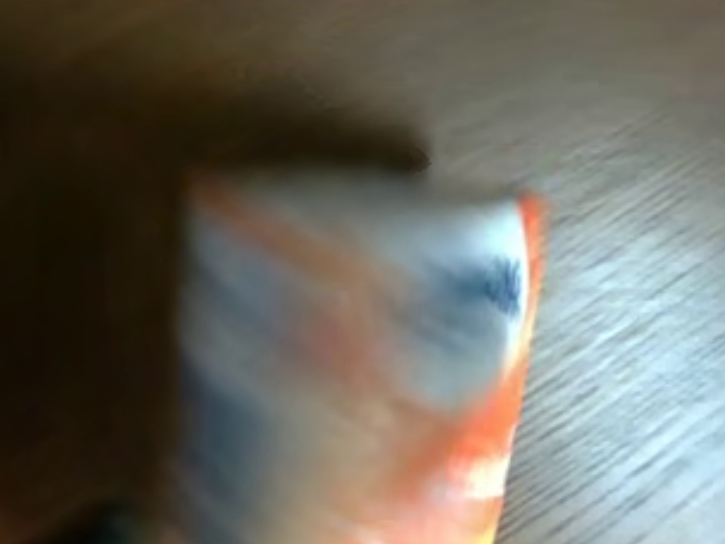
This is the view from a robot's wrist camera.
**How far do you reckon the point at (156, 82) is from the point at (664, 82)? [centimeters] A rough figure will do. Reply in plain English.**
The real-world distance between the point at (156, 82) and the point at (664, 82) is approximately 9 cm.

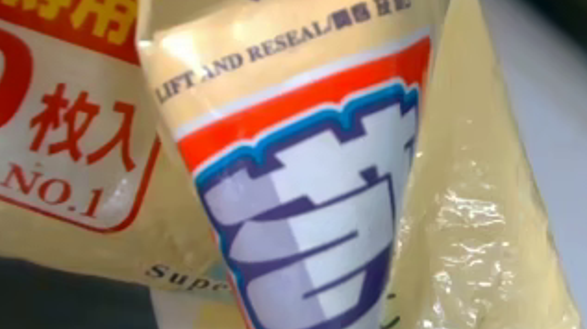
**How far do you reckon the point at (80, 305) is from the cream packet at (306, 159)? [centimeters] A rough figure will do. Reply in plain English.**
The real-world distance between the point at (80, 305) and the cream packet at (306, 159) is approximately 55 cm.

